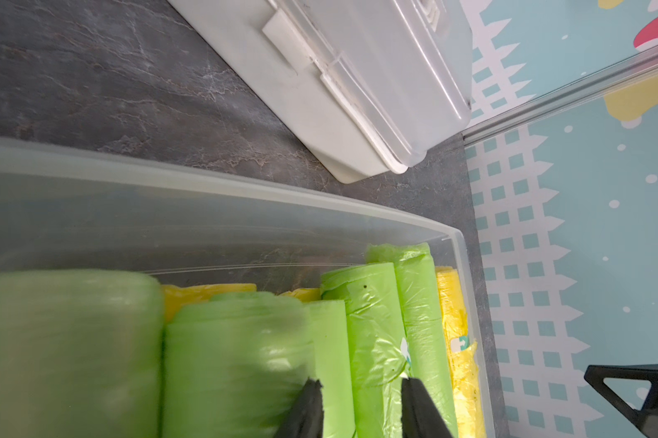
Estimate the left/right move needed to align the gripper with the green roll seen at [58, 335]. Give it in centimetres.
The left-right offset of the green roll seen at [58, 335] with respect to the end effector is 6.7 cm left.

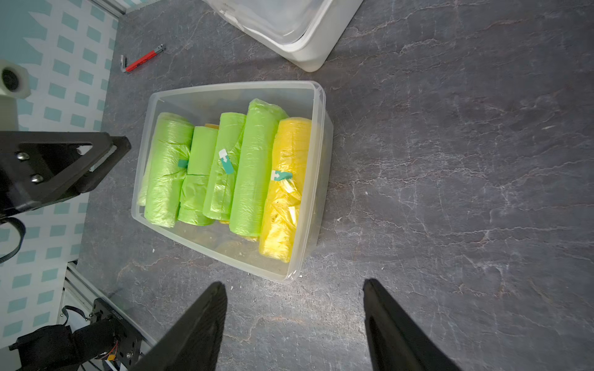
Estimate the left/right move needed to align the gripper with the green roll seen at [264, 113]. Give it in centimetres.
The left-right offset of the green roll seen at [264, 113] with respect to the end effector is 3.3 cm left.

